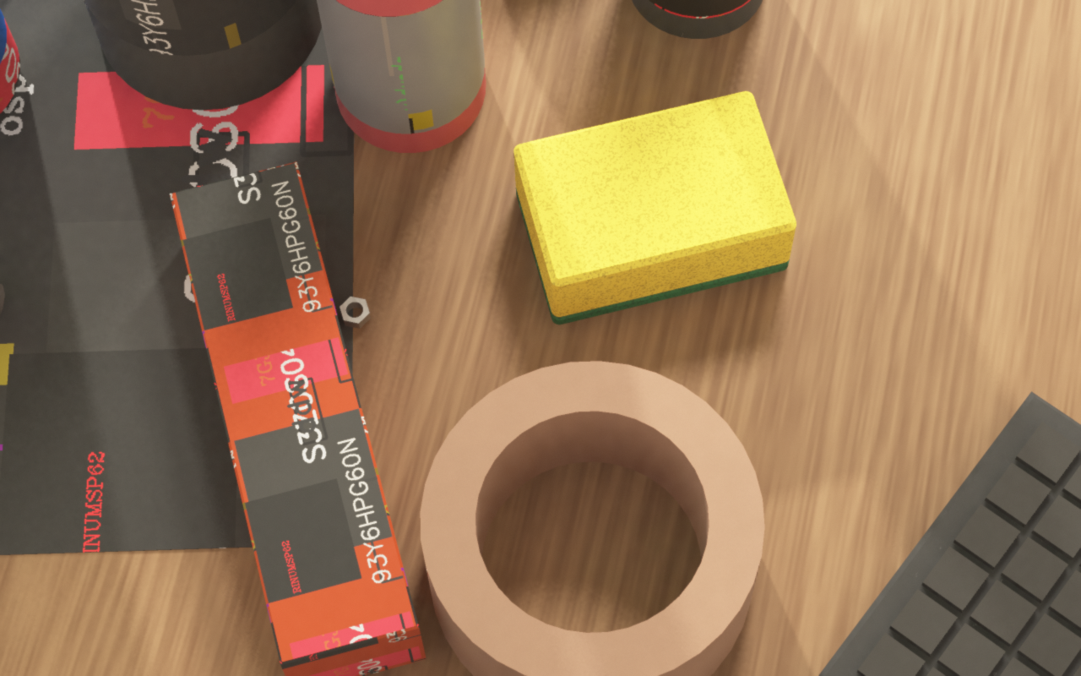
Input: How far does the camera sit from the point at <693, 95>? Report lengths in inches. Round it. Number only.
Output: 33
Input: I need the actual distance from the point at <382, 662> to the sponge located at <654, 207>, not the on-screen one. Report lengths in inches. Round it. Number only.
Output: 7
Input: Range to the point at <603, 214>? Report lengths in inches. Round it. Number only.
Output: 31
